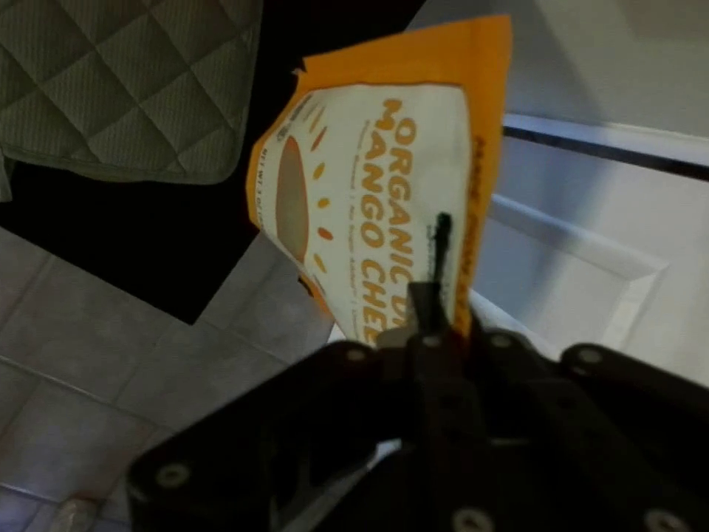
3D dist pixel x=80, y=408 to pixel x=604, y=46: 1.38 m
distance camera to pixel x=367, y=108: 0.19 m
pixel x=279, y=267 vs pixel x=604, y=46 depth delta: 0.82 m
